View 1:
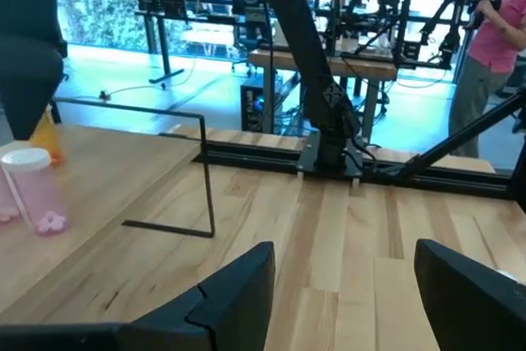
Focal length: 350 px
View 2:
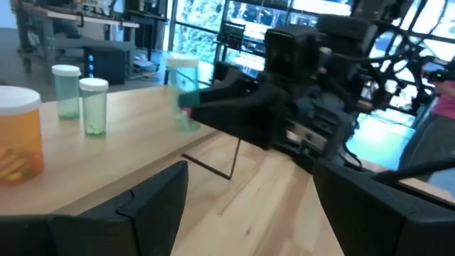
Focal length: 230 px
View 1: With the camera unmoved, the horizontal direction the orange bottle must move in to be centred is right.
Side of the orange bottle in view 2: left.
